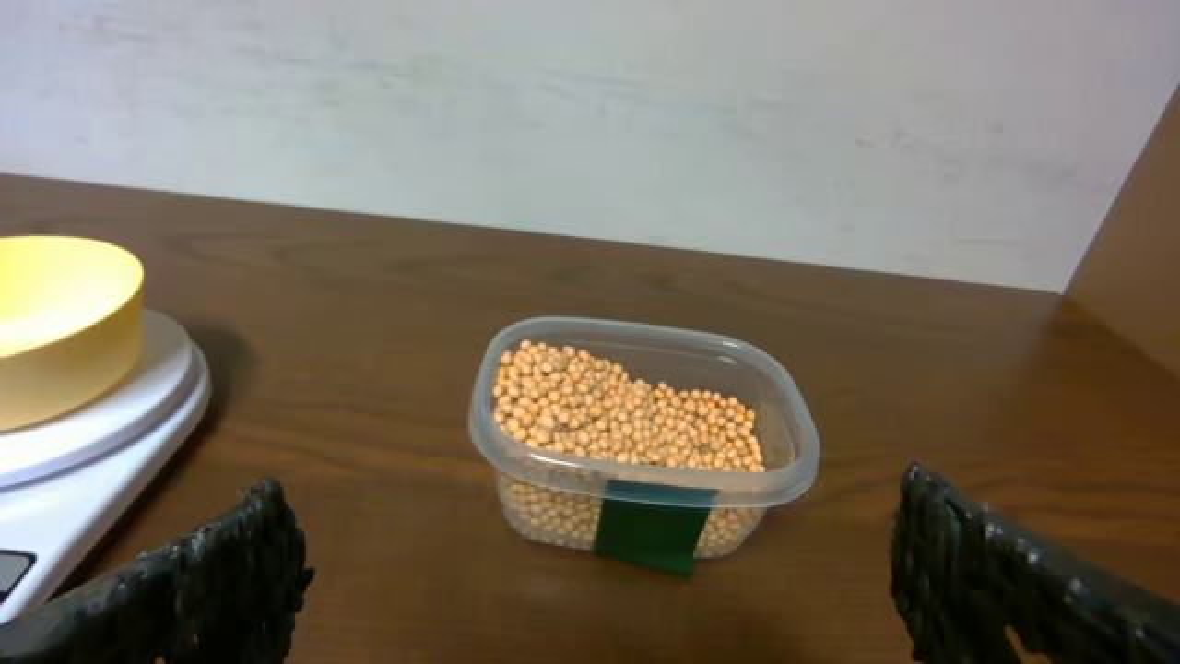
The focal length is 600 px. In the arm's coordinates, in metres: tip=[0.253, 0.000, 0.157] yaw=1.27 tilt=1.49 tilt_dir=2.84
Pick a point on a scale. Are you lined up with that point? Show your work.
Scale: at (83, 460)
Going straight down, the gripper lands: below the image
Offset right in the image ≈ -0.216 m
Offset up in the image ≈ 0.137 m
Image right, in the arm's axes = (cos(yaw), sin(yaw)) = (cos(1.27), sin(1.27)) = (0.296, 0.955)
Image up, in the arm's axes = (-sin(yaw), cos(yaw)) = (-0.955, 0.296)
Move = offset right × image right + offset up × image up = -0.216 × (0.296, 0.955) + 0.137 × (-0.955, 0.296) = (-0.195, -0.166) m
Target = tip + move = (0.253, 0.000) + (-0.195, -0.166) = (0.058, -0.166) m
Distance to move = √((-0.195)² + (-0.166)²) = 0.256 m
Lined up (within 0.02 m)? 0.256 ≥ 0.02, so no
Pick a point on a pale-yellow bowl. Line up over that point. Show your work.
Pale-yellow bowl: at (70, 277)
Going straight down, the gripper lands: below the image
Offset right in the image ≈ -0.268 m
Offset up in the image ≈ 0.218 m
Image right, in the arm's axes = (cos(yaw), sin(yaw)) = (cos(1.27), sin(1.27)) = (0.296, 0.955)
Image up, in the arm's axes = (-sin(yaw), cos(yaw)) = (-0.955, 0.296)
Move = offset right × image right + offset up × image up = -0.268 × (0.296, 0.955) + 0.218 × (-0.955, 0.296) = (-0.288, -0.191) m
Target = tip + move = (0.253, 0.000) + (-0.288, -0.191) = (-0.035, -0.191) m
Distance to move = √((-0.288)² + (-0.191)²) = 0.346 m
Lined up before the move (within 0.02 m)? 0.346 ≥ 0.02, so no
